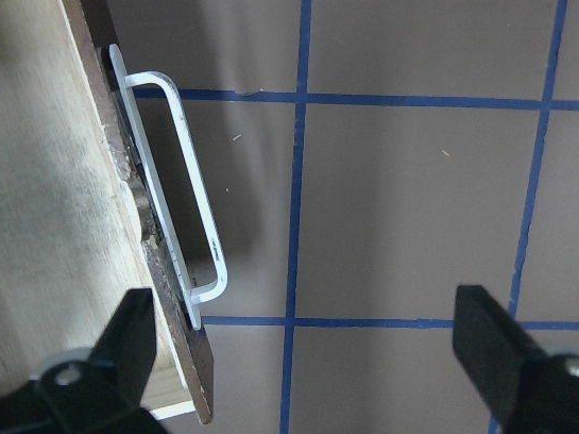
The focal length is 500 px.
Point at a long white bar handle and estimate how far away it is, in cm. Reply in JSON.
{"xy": [201, 295], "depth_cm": 34.8}
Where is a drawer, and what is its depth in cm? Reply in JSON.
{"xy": [38, 226], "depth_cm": 37.5}
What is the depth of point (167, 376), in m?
0.393
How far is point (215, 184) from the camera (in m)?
0.494
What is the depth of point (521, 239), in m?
0.512
